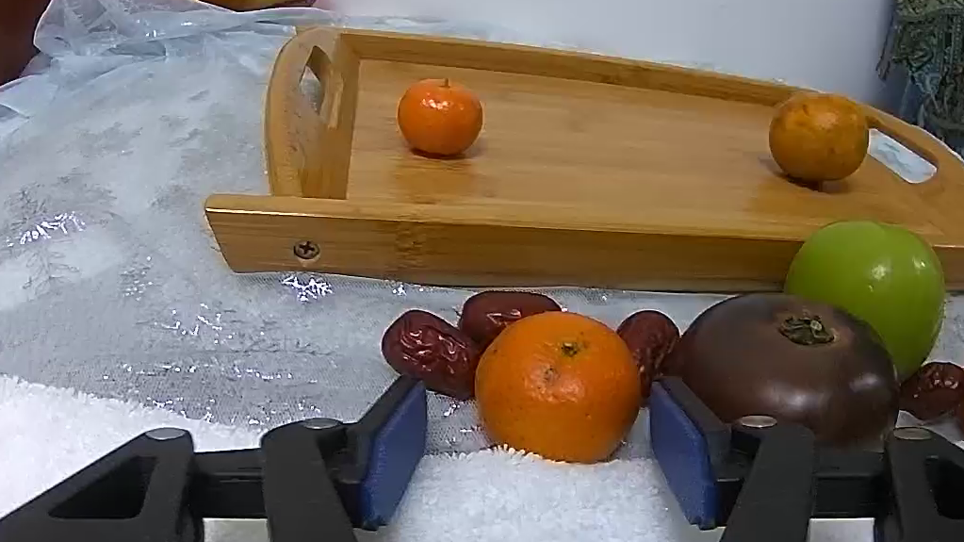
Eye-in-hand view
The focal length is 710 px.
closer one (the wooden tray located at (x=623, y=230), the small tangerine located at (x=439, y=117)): wooden tray
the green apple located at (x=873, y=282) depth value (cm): 20.6
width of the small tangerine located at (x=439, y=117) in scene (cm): 3.7
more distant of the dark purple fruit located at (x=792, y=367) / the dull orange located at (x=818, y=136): dull orange
